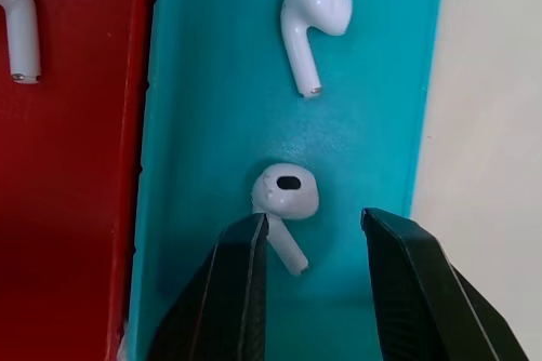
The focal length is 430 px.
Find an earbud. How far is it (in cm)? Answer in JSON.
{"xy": [285, 195], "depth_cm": 11.5}
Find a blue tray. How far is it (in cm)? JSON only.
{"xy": [201, 128], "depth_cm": 11.5}
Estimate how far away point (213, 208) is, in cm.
11.8
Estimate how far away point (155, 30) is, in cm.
9.8
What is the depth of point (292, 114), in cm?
12.3
